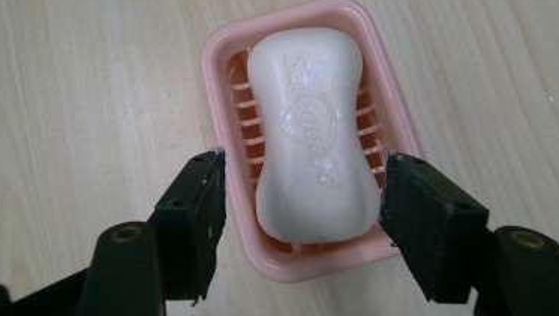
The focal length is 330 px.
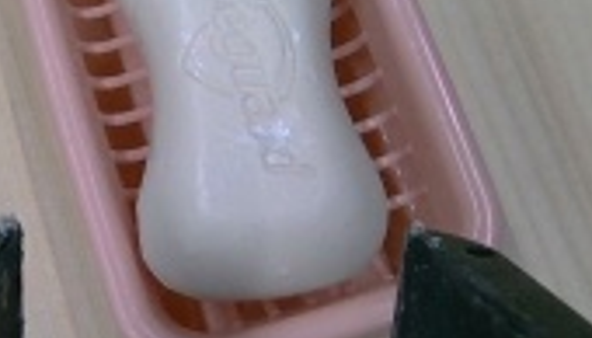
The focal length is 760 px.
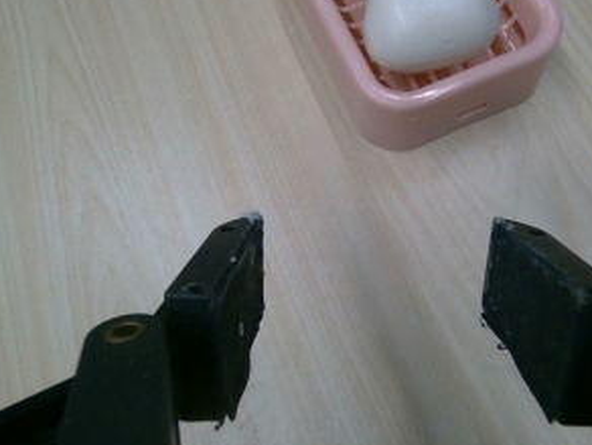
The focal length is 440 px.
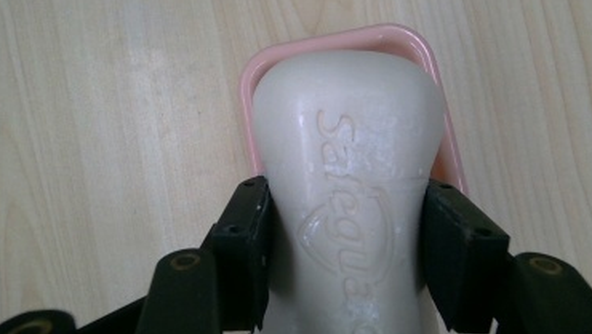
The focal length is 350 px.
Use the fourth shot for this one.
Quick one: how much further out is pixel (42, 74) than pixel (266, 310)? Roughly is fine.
109 mm.
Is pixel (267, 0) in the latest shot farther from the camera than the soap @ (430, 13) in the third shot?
Yes.
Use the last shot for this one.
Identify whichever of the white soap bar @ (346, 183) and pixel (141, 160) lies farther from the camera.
Pixel (141, 160).
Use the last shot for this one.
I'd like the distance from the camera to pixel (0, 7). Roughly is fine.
190 mm.
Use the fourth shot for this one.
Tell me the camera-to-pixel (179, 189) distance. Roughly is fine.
177 mm.
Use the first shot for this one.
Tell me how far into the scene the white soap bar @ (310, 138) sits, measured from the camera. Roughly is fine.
128 mm.
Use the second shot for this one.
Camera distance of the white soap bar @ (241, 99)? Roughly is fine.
153 mm.
